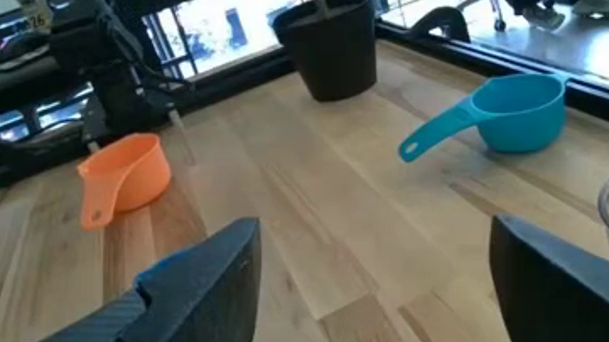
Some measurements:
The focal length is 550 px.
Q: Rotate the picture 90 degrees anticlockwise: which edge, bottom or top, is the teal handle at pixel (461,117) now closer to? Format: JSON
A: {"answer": "top"}
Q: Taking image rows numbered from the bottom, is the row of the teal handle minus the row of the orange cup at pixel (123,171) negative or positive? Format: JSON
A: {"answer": "positive"}
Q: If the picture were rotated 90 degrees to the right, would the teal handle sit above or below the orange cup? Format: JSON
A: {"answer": "below"}
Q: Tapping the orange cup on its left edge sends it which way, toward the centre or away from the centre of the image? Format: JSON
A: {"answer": "toward the centre"}
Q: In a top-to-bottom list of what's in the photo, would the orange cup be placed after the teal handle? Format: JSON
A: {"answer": "yes"}
